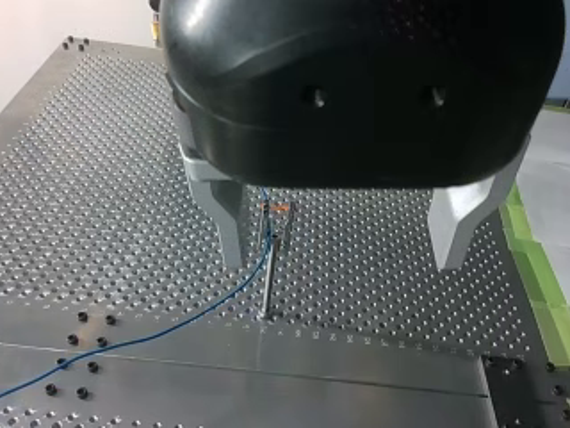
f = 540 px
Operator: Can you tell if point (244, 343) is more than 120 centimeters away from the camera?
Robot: no
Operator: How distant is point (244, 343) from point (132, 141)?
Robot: approximately 41.7 centimeters
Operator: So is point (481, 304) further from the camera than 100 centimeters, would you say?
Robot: no
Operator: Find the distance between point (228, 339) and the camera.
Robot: approximately 59.5 centimeters
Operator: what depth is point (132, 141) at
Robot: approximately 86.0 centimeters
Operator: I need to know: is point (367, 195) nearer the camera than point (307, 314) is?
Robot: no
